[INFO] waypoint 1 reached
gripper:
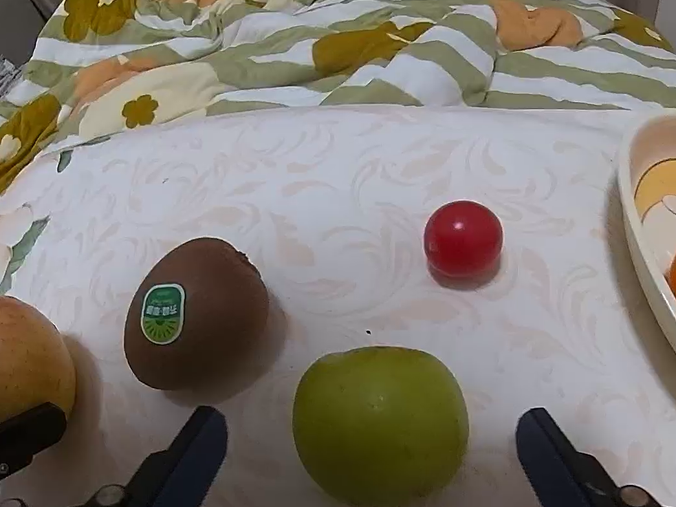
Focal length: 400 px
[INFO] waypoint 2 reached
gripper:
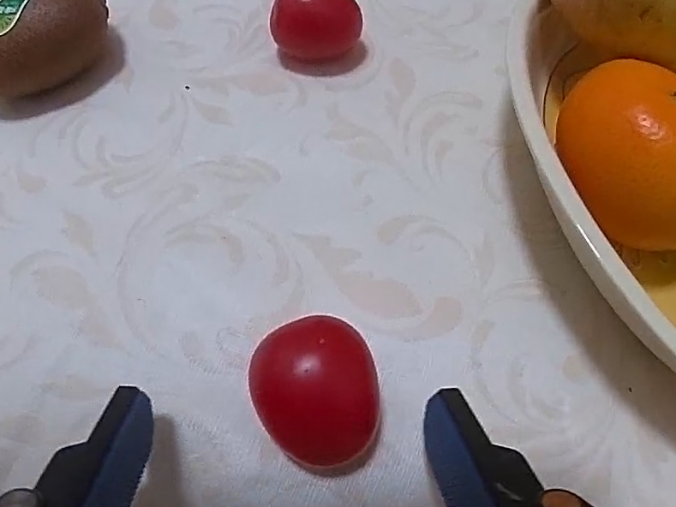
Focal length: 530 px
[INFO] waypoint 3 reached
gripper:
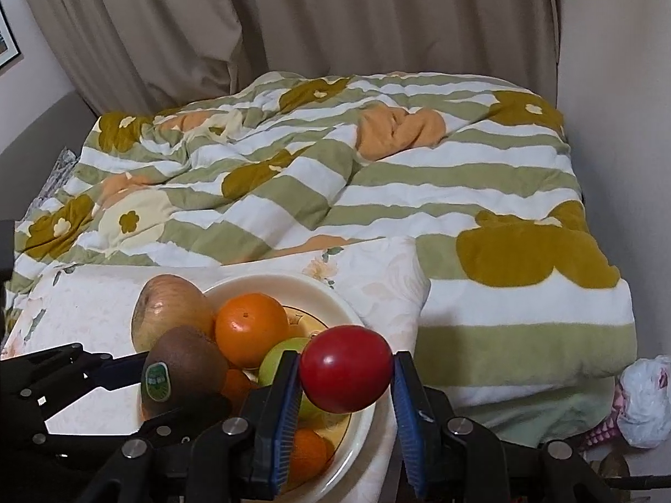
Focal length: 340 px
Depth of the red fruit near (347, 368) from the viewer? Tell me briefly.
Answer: The red fruit near (347, 368) sits about 10.3 centimetres away.
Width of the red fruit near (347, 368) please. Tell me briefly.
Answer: I'd estimate 3.1 centimetres.
